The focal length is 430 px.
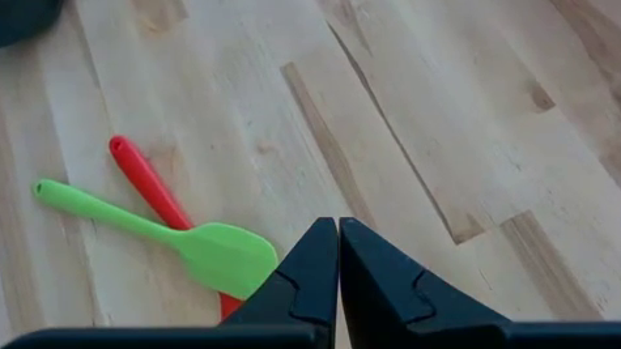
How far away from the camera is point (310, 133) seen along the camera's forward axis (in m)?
0.274

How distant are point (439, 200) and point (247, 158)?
0.403ft

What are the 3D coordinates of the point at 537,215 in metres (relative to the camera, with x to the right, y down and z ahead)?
(0.122, 0.022, 0.230)

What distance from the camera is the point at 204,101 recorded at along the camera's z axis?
0.987 ft

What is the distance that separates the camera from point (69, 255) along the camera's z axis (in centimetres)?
29.6

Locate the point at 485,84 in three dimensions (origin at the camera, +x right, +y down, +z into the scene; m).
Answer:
(0.104, -0.054, 0.255)

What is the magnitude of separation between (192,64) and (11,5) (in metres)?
0.176

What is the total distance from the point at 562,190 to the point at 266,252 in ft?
0.545

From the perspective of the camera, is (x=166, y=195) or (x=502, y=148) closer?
(x=502, y=148)

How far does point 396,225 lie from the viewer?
0.247m

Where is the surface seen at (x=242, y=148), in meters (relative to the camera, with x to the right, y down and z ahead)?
(-0.045, -0.017, 0.284)

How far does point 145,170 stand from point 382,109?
0.163 meters

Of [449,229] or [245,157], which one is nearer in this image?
[449,229]

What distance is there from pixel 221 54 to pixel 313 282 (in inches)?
10.47

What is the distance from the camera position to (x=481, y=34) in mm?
263

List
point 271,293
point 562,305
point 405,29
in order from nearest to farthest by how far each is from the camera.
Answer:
point 271,293 → point 562,305 → point 405,29

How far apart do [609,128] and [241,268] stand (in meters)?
0.219

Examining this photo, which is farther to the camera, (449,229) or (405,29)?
(405,29)

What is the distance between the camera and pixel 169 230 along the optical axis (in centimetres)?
27.3

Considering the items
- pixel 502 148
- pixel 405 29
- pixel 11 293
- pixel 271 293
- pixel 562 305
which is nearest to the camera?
pixel 271 293

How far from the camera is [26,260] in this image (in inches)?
11.98

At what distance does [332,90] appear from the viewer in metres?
0.278

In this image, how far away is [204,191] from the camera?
11.13 inches
